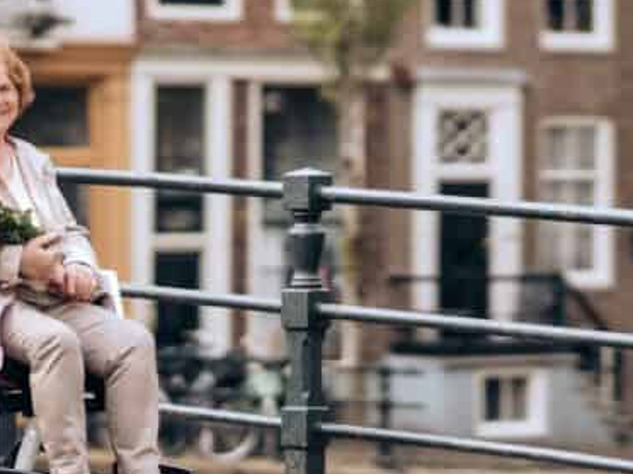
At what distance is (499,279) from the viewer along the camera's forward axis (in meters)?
40.6

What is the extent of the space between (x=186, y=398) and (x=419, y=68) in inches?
308

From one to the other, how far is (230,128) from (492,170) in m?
3.82

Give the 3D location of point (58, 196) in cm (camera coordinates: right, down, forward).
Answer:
(-70, -11, 903)

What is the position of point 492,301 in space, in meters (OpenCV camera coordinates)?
(2.19, 0.80, 41.11)

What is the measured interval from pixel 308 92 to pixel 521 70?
2.93 m

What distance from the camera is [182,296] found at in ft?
33.1

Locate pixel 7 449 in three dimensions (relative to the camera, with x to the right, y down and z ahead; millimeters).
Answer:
(-830, 571, 8948)

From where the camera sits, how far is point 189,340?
36222 mm

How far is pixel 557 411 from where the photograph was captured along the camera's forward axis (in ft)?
132

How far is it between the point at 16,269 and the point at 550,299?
3247 cm

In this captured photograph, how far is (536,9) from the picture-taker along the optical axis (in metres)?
41.5

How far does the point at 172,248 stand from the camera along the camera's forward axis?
39.1 metres

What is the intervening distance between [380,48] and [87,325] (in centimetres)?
2879

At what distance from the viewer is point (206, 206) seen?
1544 inches

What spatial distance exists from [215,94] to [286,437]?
29.8 meters

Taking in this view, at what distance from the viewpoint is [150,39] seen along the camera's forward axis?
129ft

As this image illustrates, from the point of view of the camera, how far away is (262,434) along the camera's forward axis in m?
34.4
